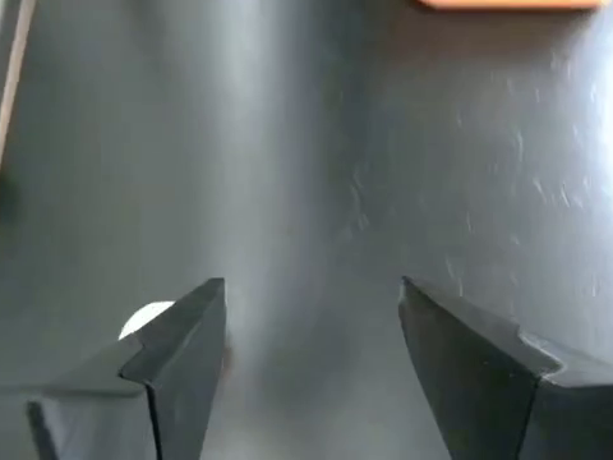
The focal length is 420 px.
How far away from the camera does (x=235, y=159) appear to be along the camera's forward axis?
30.0 centimetres

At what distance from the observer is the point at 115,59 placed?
0.318 meters

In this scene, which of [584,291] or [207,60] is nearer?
[584,291]

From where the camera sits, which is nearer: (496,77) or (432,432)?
(432,432)

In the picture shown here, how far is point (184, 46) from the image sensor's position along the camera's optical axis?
32.6 cm

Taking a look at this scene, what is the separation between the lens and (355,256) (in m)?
0.285

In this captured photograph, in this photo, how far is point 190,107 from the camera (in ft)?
1.016

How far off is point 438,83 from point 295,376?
245mm

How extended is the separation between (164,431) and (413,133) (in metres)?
0.293

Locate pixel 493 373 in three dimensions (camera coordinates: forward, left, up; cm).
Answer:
(6.9, -3.0, -2.3)

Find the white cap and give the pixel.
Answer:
[141,321]

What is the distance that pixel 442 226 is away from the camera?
29.6 centimetres

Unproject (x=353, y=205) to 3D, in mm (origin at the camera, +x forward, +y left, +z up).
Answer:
(296, -32, 18)

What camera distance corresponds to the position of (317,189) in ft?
0.975

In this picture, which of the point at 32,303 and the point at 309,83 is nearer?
the point at 32,303

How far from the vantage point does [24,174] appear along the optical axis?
284 millimetres

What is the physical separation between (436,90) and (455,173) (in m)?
0.071

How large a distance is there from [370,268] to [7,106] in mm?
296
